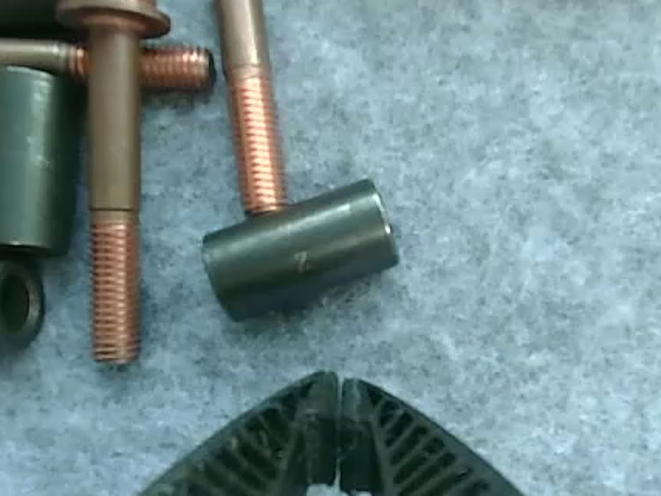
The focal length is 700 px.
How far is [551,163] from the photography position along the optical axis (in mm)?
141

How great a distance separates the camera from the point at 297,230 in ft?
0.428

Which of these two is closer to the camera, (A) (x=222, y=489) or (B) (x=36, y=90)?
(A) (x=222, y=489)

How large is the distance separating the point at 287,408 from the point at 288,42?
0.261 feet

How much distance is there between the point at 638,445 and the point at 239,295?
0.268 ft

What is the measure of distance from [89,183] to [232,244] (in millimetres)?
34

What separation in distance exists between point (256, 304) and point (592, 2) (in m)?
0.095

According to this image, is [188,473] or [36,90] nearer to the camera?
[188,473]

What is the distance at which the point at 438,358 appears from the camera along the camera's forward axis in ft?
0.451

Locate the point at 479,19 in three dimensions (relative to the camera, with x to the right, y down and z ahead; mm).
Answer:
(32, -49, 148)

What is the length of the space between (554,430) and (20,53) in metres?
0.132

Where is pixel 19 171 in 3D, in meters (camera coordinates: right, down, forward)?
(-0.059, -0.015, 0.140)

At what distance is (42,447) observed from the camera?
14.5cm

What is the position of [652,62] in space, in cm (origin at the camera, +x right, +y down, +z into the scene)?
(6.7, -3.9, 14.2)

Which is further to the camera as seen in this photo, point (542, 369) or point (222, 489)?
point (542, 369)

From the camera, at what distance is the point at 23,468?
0.144 m

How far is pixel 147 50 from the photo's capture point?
15.0 cm

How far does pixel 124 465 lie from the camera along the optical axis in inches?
5.59

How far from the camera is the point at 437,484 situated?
0.097m

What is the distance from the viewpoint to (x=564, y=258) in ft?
0.451

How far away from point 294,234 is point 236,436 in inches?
1.54
